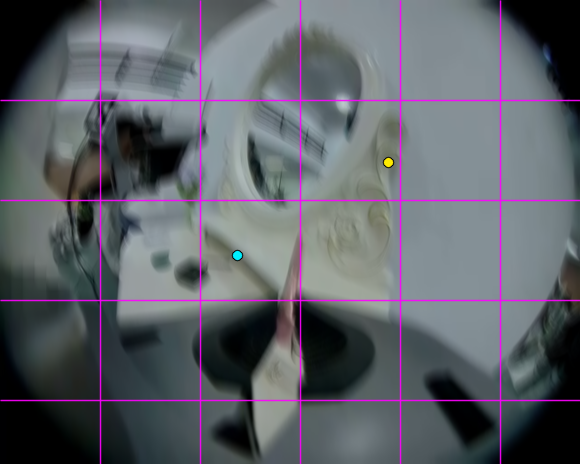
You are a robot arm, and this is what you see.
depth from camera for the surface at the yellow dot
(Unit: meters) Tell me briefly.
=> 0.20m.
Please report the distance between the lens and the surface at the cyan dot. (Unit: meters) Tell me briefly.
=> Close to 0.45m.
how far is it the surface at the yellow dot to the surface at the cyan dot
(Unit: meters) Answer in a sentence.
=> My estimate is 0.48m.
